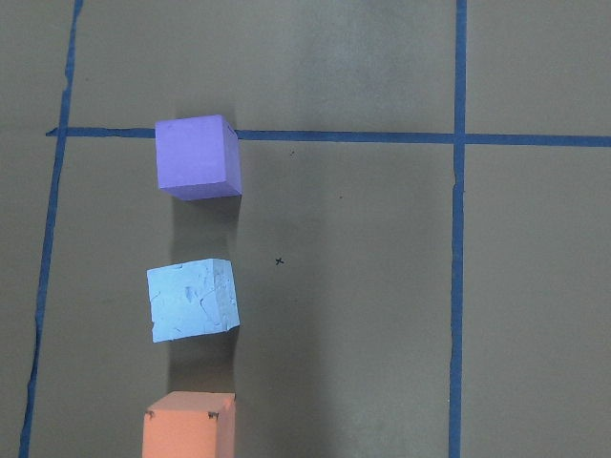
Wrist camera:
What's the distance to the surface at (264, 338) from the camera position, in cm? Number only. 41.4
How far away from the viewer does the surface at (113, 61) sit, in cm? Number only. 46.0
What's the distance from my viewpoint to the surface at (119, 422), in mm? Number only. 416
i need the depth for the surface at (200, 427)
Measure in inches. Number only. 13.7
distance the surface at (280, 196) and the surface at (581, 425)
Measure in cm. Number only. 33.8
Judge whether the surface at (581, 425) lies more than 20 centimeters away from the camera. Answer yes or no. Yes.
